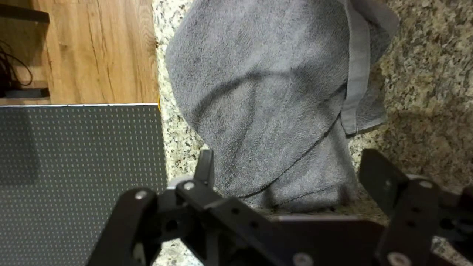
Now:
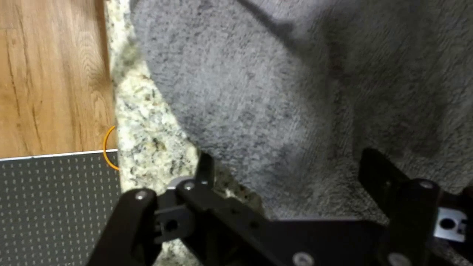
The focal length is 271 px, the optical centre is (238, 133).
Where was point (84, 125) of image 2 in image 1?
[144, 83]
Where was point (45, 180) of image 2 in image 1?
[117, 122]
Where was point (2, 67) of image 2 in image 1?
[85, 34]
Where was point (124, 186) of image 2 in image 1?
[164, 137]
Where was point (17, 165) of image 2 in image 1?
[98, 110]
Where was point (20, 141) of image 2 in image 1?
[99, 92]
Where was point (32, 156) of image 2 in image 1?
[108, 104]
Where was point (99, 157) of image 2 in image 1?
[154, 109]
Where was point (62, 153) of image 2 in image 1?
[128, 103]
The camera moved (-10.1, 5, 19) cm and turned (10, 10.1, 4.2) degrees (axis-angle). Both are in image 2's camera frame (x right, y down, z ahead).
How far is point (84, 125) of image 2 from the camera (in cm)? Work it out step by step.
Same point in image 1: (144, 83)
Lens distortion: small
Corrected for the turn = (144, 83) rotated by (-10, -10.1, -4.2) degrees = (86, 138)
Shift in y = 138 - 125 = 13 px
Pixels from centre = 138 - 133 = 5 px
Depth = (focal length * move down - pixels from centre * move ahead) / shift = (271 * 5 - 5 * 19) / 13 = (1355 - 95) / 13 = 1260 / 13 = 96.9 cm
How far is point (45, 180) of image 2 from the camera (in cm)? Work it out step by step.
Same point in image 1: (117, 122)
Lens distortion: small
Corrected for the turn = (117, 122) rotated by (-10, -10.1, -4.2) degrees = (53, 183)
Shift in x = 53 - 45 = 8 px, too small to triangulate
Depth by eye ≈ 97.8 cm
